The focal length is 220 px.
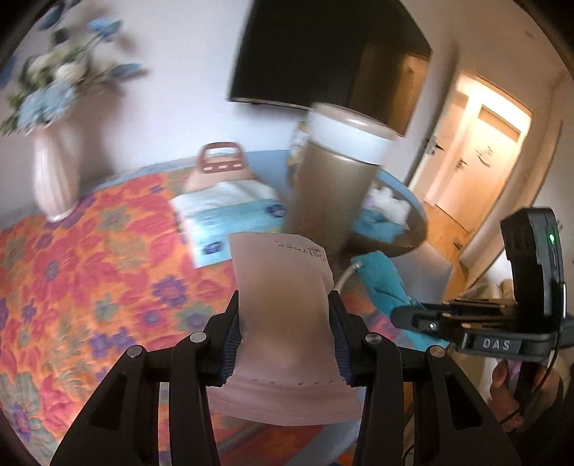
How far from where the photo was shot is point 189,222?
0.23 meters

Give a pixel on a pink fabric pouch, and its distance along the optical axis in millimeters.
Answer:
(283, 308), 104 millimeters

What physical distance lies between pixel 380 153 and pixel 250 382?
0.17 m

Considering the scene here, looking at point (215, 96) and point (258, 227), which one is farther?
point (215, 96)

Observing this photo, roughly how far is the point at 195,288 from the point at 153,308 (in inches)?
2.19

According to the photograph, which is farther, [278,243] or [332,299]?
[278,243]

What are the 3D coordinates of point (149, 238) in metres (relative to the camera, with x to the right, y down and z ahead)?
(-0.189, -0.002, 0.265)

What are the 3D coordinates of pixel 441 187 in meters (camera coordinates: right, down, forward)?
(2.437, -0.816, 2.740)

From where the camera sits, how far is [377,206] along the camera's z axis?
382mm

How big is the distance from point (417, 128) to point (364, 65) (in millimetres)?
1016

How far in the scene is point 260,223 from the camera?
250 millimetres

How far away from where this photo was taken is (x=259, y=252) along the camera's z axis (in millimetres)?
122

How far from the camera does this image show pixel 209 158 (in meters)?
0.29

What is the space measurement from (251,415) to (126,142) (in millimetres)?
490

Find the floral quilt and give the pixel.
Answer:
(90, 258)

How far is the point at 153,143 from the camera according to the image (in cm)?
37.7

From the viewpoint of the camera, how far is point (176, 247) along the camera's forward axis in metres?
0.27

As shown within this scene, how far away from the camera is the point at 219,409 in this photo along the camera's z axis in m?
0.09

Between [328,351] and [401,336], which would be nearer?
[328,351]
